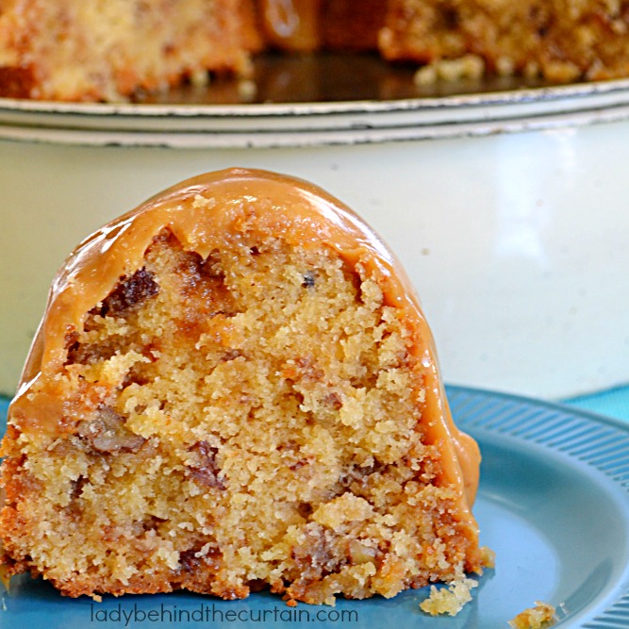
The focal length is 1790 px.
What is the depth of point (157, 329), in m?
0.296
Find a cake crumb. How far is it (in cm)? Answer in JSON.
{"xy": [449, 598], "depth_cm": 29.5}
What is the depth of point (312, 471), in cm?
30.2
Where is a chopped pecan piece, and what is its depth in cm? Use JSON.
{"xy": [109, 433], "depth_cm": 29.6}
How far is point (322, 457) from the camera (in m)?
0.301
